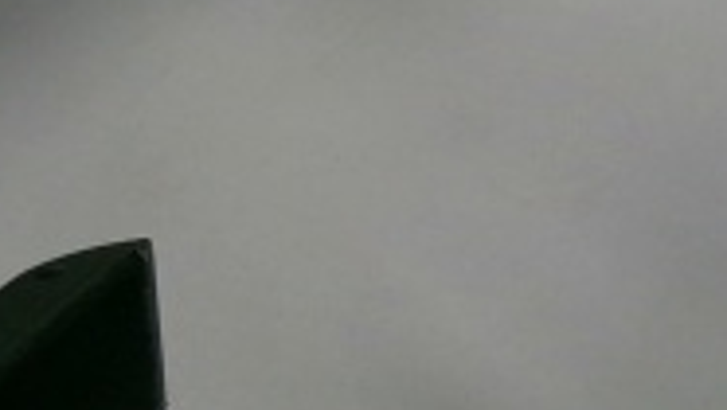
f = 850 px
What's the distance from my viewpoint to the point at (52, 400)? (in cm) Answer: 7.9
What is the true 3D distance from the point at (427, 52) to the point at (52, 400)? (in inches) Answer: 7.5
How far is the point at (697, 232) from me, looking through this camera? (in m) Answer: 0.180
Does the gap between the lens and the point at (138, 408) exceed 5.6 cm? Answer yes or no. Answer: Yes.
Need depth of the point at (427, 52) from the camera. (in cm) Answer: 25.2
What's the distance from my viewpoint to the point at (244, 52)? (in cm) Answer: 28.6
